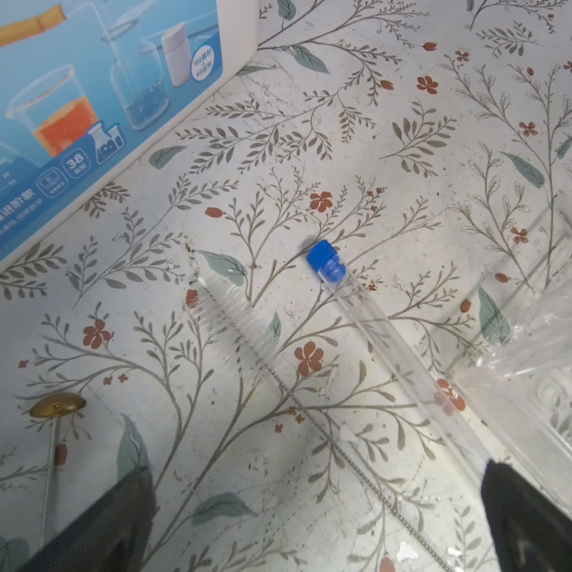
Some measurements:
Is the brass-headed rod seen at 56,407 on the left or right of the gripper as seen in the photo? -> left
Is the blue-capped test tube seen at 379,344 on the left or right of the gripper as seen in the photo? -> right
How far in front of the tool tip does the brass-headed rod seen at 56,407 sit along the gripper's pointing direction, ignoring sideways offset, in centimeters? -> 5.2 centimeters
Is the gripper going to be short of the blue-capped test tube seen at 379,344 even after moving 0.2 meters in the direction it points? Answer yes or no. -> no
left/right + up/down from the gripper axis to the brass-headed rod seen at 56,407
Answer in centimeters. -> left by 11.4 centimeters; down by 2.2 centimeters
